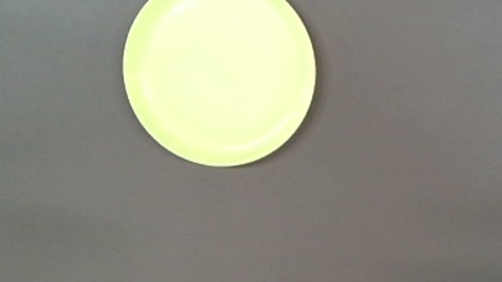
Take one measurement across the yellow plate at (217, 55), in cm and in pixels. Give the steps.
Physical span ≈ 18.3 cm
Edge pixels: (124, 69), (314, 69)
Apparent span = 314 - 124 = 190 px
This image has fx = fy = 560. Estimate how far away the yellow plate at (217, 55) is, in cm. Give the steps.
Depth = focal length * physical span / apparent span = 560 * 18.3 / 190 = 53.9 cm
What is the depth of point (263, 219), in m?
0.575
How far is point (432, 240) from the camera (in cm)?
57.4
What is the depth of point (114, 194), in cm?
57.4
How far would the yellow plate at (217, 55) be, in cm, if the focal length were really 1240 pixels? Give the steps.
Depth = focal length * physical span / apparent span = 1240 * 18.3 / 190 = 119.4 cm
